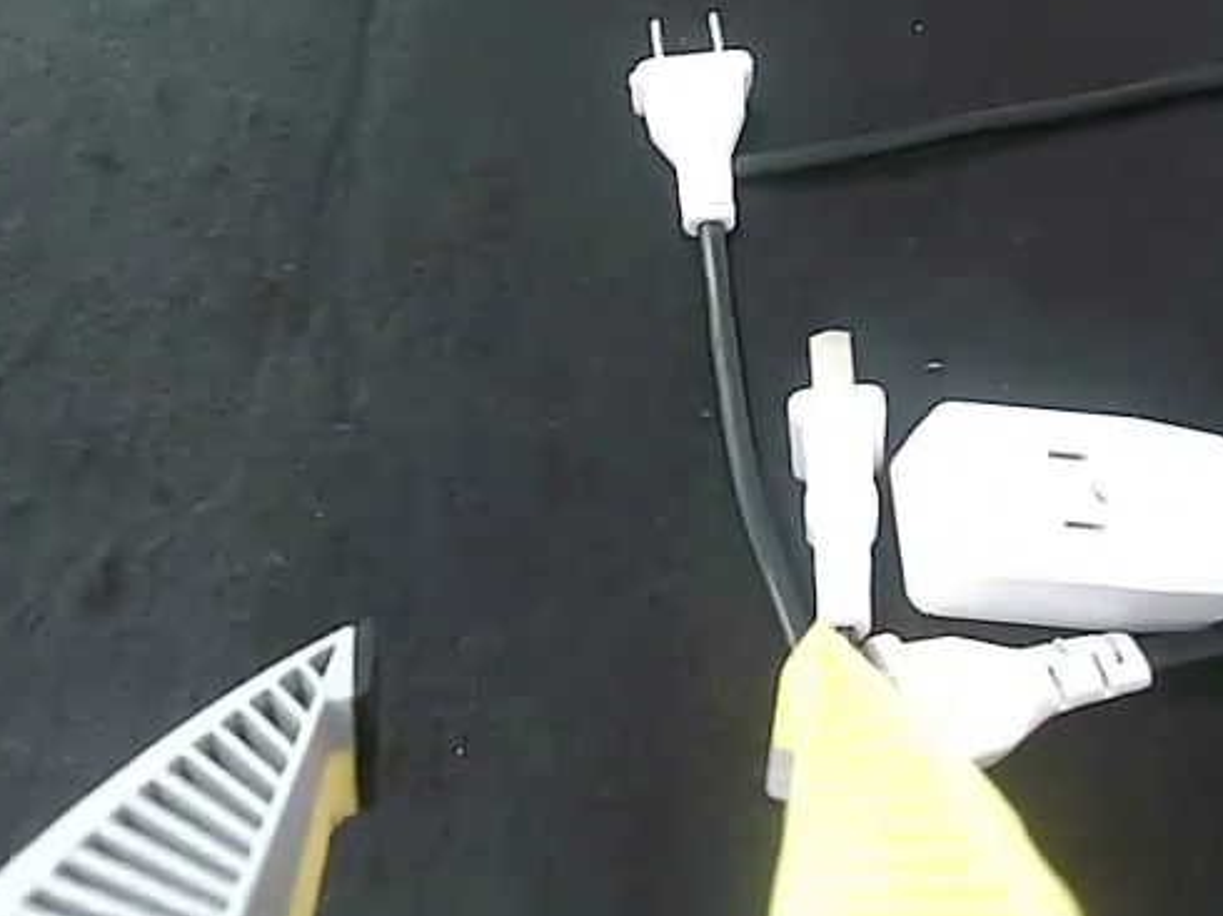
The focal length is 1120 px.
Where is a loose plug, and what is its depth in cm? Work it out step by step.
Location: (695, 111)
Edges: (638, 116), (742, 129)
Apparent size = √((742 - 638)² + (129 - 116)²) = 105 px
Actual size ≈ 2.1 cm
Depth = focal length × actual size / apparent size = 1120 × 2.1 / 105 = 22.4 cm
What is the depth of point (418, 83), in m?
0.24
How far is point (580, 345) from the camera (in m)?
0.21
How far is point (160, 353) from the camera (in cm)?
21.2
